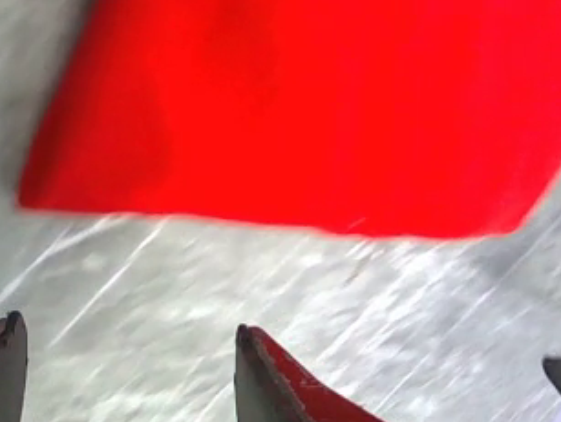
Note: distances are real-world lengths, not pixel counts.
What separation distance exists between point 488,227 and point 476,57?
91 millimetres

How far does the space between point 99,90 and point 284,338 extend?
6.96 inches

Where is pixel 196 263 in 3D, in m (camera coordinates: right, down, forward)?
(-0.029, 0.018, 0.245)

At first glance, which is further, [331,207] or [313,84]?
[331,207]

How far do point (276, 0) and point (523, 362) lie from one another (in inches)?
19.80

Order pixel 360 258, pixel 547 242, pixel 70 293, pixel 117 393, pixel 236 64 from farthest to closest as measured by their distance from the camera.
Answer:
1. pixel 547 242
2. pixel 360 258
3. pixel 117 393
4. pixel 70 293
5. pixel 236 64

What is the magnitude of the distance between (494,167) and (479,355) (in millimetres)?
257

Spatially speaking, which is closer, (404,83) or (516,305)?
(404,83)

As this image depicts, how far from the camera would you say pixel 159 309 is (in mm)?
244

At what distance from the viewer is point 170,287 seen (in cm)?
24.2

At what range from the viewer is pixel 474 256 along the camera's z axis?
41.1 cm

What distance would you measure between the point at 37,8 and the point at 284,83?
6.6 centimetres

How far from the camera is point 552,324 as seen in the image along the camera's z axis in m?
0.60

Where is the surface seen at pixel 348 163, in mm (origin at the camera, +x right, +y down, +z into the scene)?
(20, -14, 228)

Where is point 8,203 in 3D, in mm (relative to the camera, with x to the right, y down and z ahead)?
(-70, -2, 177)

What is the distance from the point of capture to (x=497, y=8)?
248mm

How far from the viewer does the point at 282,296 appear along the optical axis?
0.968 feet

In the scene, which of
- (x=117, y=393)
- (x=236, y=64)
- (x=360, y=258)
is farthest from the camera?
(x=360, y=258)

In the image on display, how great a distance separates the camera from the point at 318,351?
0.34m

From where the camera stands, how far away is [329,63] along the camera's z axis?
0.652ft

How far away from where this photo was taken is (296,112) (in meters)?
0.20

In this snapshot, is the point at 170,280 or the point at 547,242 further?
the point at 547,242
